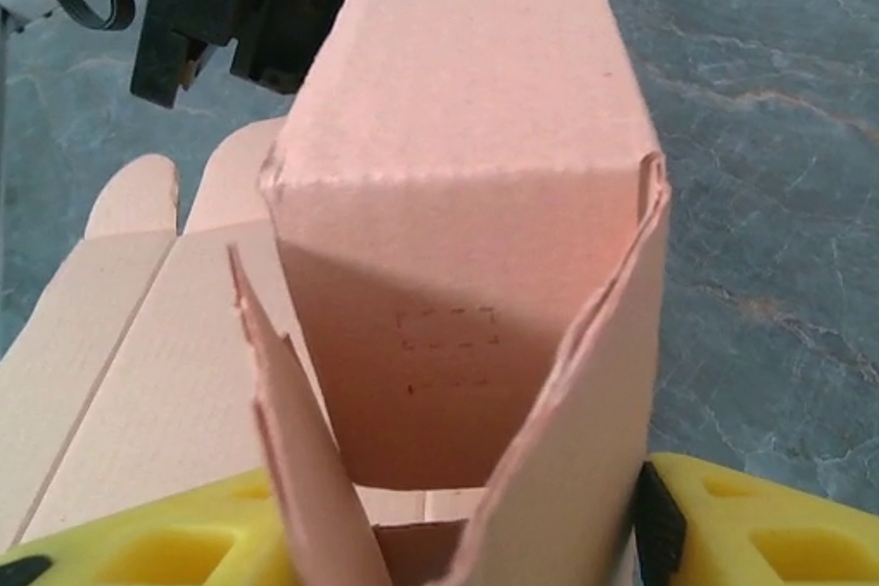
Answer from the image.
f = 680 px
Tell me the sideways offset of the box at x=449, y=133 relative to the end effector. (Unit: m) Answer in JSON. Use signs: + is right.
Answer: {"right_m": -0.005}
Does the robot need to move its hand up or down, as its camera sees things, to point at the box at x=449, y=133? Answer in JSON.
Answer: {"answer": "up"}
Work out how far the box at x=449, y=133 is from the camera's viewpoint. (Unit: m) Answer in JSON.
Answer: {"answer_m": 0.070}
